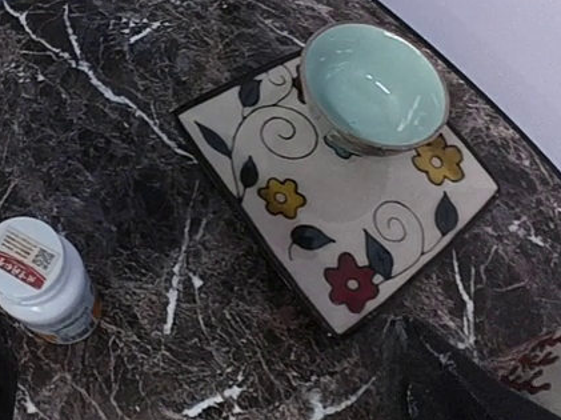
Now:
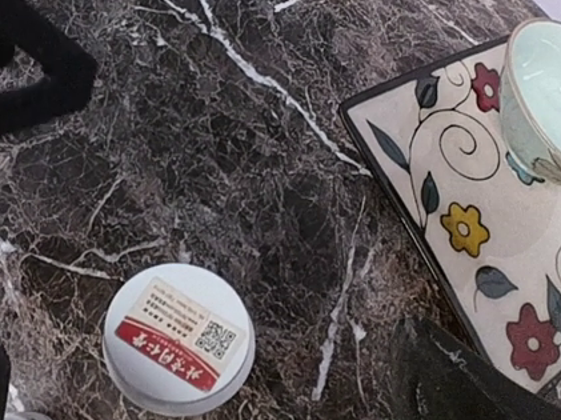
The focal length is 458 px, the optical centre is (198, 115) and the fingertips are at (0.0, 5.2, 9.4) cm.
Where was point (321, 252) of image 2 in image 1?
[163, 224]
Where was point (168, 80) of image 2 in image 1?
[46, 107]
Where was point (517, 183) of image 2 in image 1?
[335, 158]
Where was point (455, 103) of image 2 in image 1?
[276, 99]
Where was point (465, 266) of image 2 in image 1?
[281, 226]
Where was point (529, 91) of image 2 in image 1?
[336, 82]
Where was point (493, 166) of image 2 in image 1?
[311, 146]
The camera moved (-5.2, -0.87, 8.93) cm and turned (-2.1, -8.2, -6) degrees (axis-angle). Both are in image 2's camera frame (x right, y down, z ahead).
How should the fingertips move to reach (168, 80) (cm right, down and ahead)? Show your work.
Same point in image 1: (46, 107)
Lens distortion: too large to triangulate
Estimated depth ≈ 29.3 cm
Right of the camera = (x - centre x) * depth / focal length = (168 - 198) * 29.3 / 458 = -1.9 cm
Down from the camera = (y - centre y) * depth / focal length = (80 - 115) * 29.3 / 458 = -2.2 cm
Offset = (right, down, depth) - fingertips = (-1.9, -2.2, 29.3) - (0.0, 5.2, 9.4) = (-1.9, -7.4, 19.9) cm
Between the fingers? no
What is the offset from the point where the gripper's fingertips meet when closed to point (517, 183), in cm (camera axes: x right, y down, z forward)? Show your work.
Same point in image 1: (335, 158)
Lens distortion: too large to triangulate
Estimated depth ≈ 24.2 cm
Right of the camera ≈ 20.5 cm
Down from the camera ≈ 4.3 cm
Offset = (right, down, depth) - fingertips = (20.5, 4.3, 24.2) - (0.0, 5.2, 9.4) = (20.5, -0.9, 14.8) cm
Between the fingers? no
